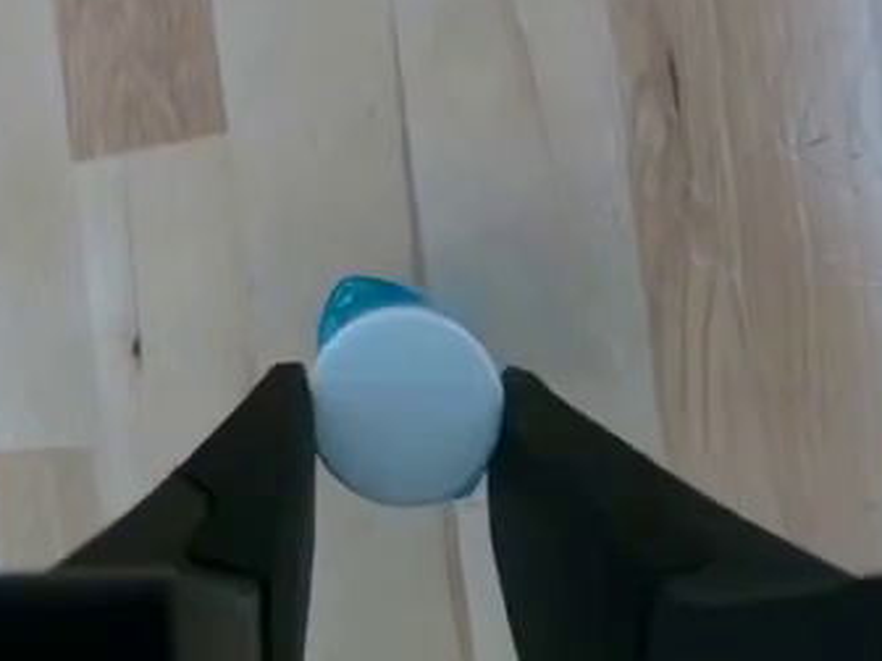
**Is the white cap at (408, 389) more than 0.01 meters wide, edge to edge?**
yes

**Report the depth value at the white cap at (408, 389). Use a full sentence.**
The white cap at (408, 389) is at a depth of 95 millimeters.

